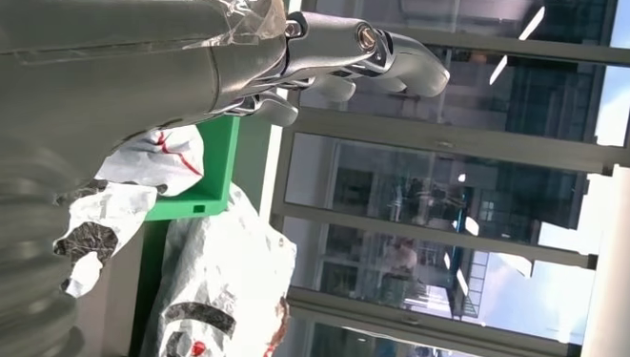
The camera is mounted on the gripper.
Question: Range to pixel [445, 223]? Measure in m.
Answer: ~2.21 m

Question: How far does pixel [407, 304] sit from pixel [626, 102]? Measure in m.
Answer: ~1.55 m

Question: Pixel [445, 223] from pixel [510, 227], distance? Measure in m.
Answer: ~0.34 m

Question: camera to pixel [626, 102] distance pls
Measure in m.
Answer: ~1.97 m

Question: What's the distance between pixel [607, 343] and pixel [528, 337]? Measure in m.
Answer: ~0.36 m

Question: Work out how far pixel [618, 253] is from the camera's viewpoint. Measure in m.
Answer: ~1.85 m

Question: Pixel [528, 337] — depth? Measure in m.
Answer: ~2.04 m

